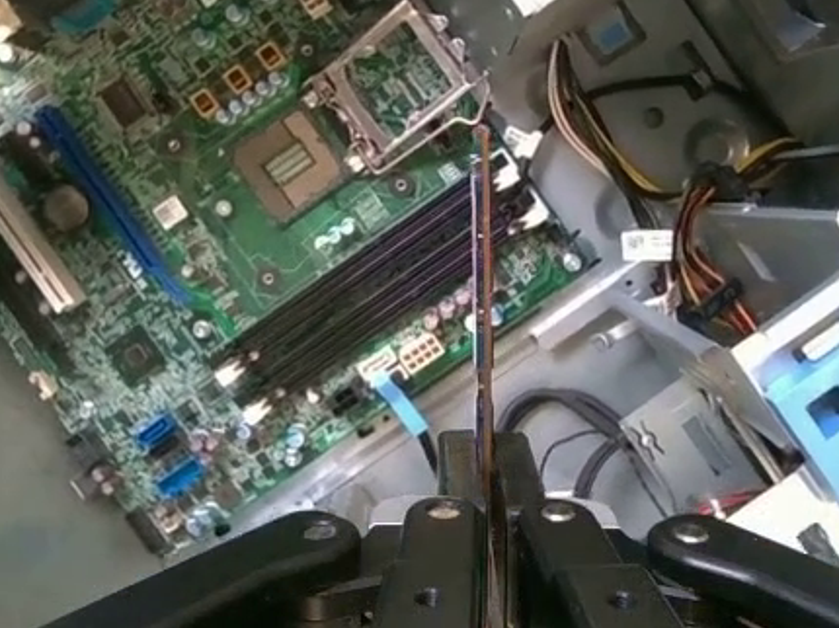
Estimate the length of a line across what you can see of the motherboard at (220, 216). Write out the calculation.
True size ≈ 24.8 cm
Edges: (13, 350), (464, 60)
Size in pixels = √((464 − 13)² + (350 − 60)²) = 536 px
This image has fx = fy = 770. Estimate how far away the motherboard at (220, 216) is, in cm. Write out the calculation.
Distance from the camera = focal length × true size / size in pixels = 770 × 24.8 / 536 = 35.6 cm
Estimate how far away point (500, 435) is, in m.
0.16
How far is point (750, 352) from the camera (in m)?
0.21
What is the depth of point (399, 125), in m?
0.35
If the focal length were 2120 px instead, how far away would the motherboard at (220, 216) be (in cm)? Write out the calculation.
Distance from the camera = focal length × true size / size in pixels = 2120 × 24.8 / 536 = 98.1 cm
